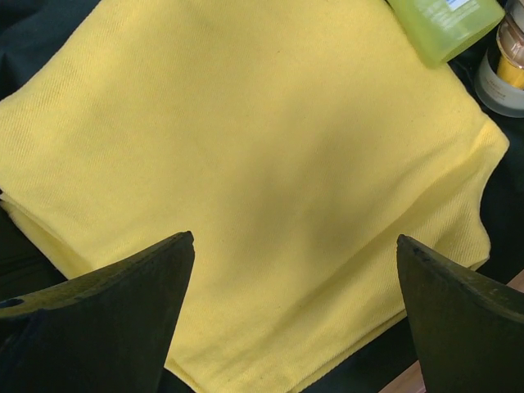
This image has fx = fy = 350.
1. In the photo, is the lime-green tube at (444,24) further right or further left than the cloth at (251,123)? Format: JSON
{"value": "right"}
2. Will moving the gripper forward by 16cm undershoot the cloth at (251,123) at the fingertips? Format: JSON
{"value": false}
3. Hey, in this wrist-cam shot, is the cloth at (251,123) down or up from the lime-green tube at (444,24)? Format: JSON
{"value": "down"}
